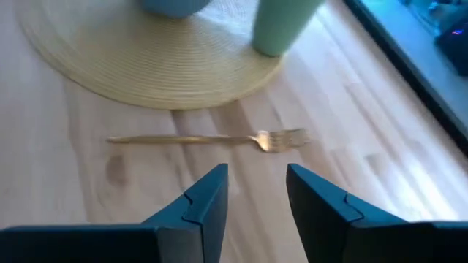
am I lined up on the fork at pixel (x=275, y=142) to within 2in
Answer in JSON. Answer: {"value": false}
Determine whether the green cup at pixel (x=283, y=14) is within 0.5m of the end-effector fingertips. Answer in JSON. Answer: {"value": true}
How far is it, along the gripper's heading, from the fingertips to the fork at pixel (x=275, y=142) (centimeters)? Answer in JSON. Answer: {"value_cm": 16.6}
